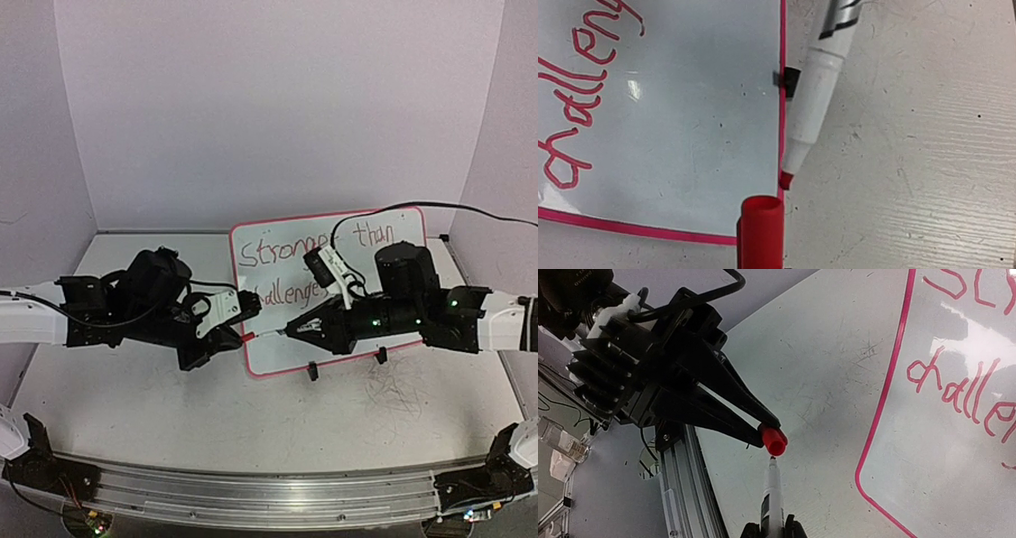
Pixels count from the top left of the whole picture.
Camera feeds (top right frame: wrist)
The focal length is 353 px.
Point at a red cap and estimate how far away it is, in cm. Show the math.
Position in the image: (762, 260)
Endpoints: (737, 266), (783, 266)
Apparent span = 783 - 737 = 46 px
Physical span ~ 1.1 cm
Distance from the camera = focal length * physical span / apparent span = 353 * 1.1 / 46 = 8.4 cm
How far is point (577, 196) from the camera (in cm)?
15.9
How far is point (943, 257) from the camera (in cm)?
22.8
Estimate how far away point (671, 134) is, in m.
0.208
